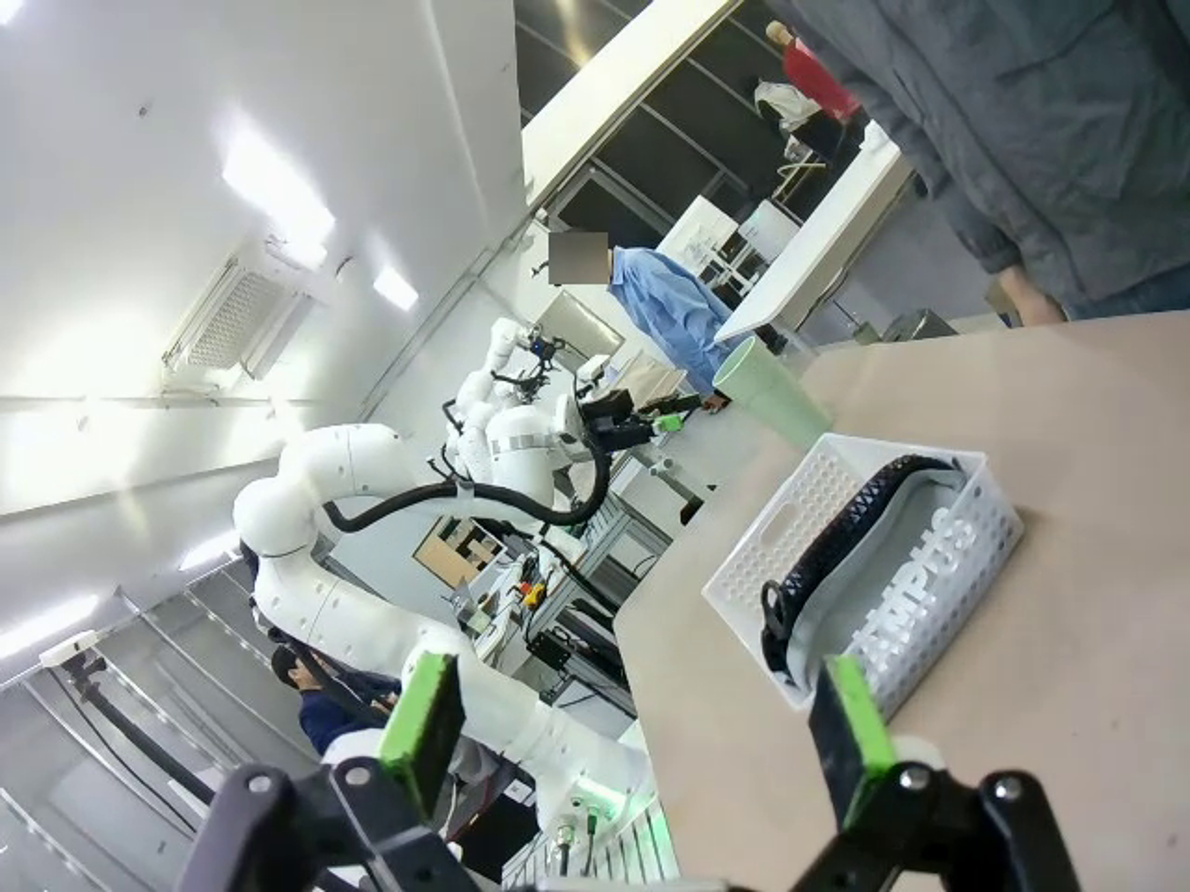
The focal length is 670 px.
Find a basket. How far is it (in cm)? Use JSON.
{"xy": [895, 621], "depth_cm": 41.2}
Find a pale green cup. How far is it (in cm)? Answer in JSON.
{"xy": [750, 376], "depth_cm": 85.0}
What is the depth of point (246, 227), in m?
2.310
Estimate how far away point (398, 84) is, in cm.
248.9
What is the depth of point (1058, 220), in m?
0.447
